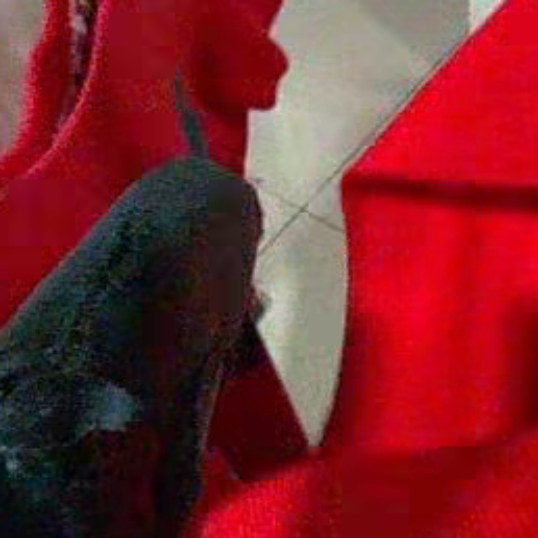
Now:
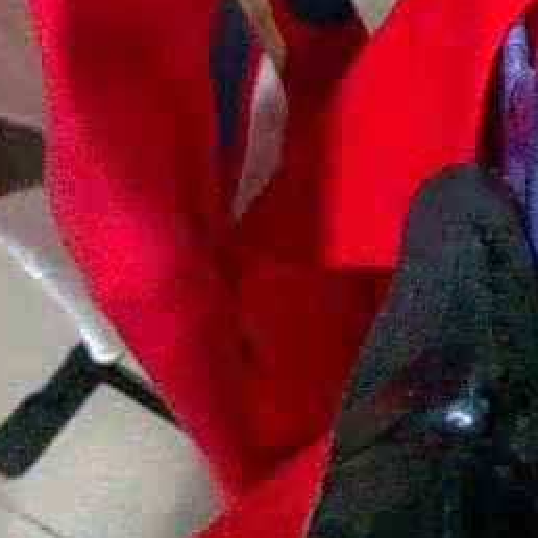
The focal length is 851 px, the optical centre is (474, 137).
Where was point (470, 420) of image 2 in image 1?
moved
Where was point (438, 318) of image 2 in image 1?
on the gripper
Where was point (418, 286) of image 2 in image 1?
on the gripper
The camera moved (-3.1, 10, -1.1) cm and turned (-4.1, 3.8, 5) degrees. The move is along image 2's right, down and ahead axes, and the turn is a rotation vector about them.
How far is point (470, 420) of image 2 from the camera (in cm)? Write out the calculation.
Match in image 1: it moved, so can't triangulate
Depth by eye ~ 5.8 cm
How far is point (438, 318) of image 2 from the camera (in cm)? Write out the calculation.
Match in image 1: it moves with the camera, so can't triangulate
Depth by eye ~ 6.6 cm
